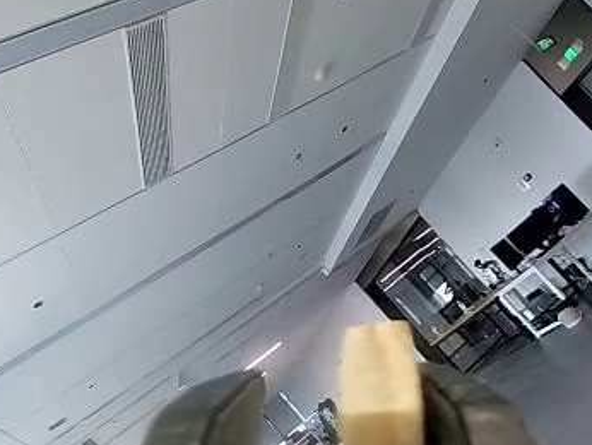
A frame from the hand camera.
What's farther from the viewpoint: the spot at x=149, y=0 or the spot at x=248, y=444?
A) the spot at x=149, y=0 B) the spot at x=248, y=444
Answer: A
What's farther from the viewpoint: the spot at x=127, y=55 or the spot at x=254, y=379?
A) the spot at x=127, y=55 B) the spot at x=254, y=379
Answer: A
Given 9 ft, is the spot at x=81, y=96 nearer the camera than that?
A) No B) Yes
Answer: B
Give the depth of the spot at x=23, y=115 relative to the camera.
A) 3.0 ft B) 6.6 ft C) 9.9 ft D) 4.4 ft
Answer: B
